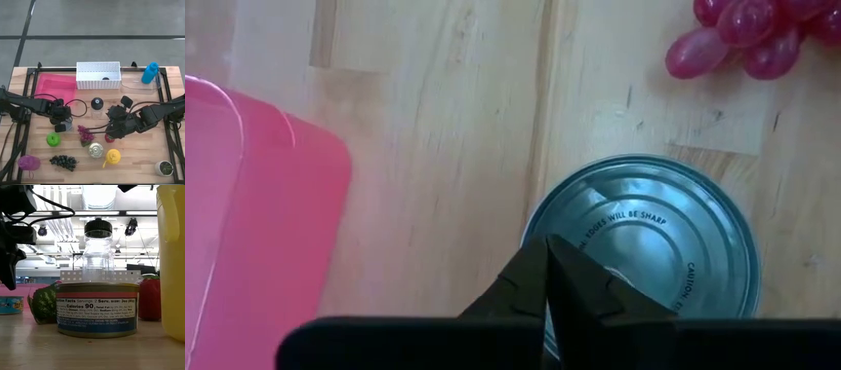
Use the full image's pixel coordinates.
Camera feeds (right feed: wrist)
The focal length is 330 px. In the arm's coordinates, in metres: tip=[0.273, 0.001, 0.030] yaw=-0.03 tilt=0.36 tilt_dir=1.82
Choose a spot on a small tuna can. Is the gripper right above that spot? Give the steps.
Small tuna can: pixel (647, 247)
Going straight down, the gripper lands at: (547, 228)
Error right in the image ≈ 0.037 m
Error up in the image ≈ -0.003 m
Image right, in the arm's axes = (cos(yaw), sin(yaw)) = (cos(-0.03), sin(-0.03)) = (1.000, -0.030)
Image up, in the arm's axes = (-sin(yaw), cos(yaw)) = (0.030, 1.000)
Move = error right × image right + error up × image up = 0.037 × (1.000, -0.030) + (-0.003) × (0.030, 1.000) = (0.037, -0.004) m
New position = tip + move = (0.273, 0.001) + (0.037, -0.004) = (0.310, -0.003) m
Length of the move = √(0.037² + (-0.004)²) = 0.037 m
Lined up (within 0.02 m)? 0.037 ≥ 0.02, so no
